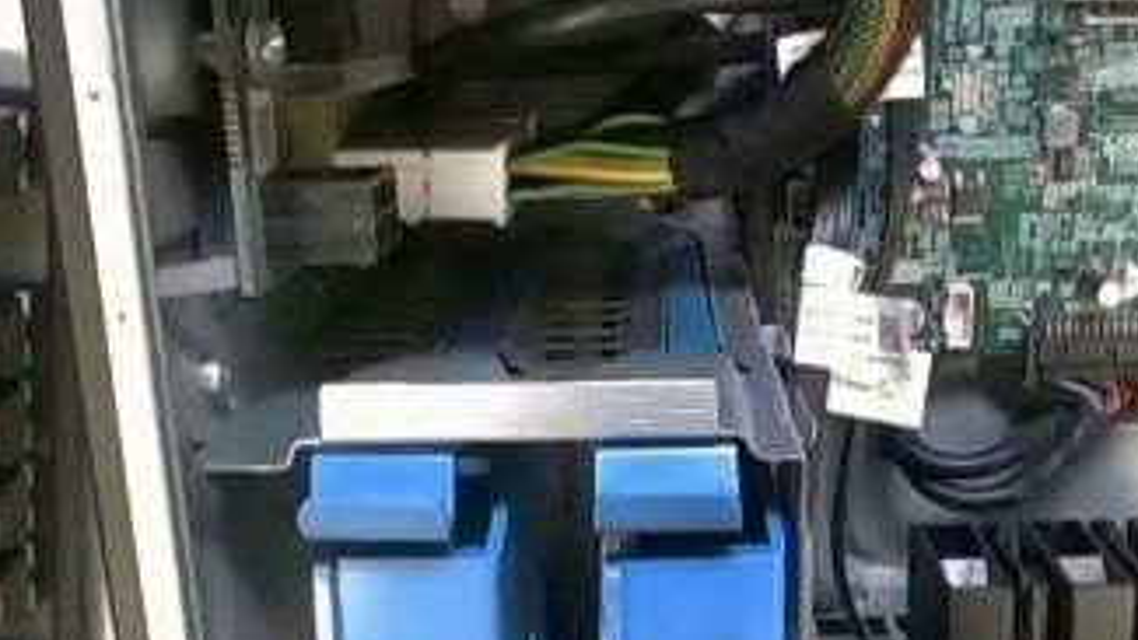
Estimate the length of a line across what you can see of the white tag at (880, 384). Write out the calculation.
Real size ≈ 1.6 cm
Opposite edges: (835, 376), (924, 392)
Size in the image = √((924 - 835)² + (392 - 376)²) = 90 px
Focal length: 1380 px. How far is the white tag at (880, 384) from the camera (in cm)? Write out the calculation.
Distance = focal length × real size / size in the image = 1380 × 1.6 / 90 = 24.5 cm
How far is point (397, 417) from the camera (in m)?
0.155
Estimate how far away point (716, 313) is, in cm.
22.3
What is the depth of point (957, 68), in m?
0.278
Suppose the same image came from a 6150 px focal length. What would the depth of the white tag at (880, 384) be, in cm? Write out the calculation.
Distance = focal length × real size / size in the image = 6150 × 1.6 / 90 = 109.3 cm
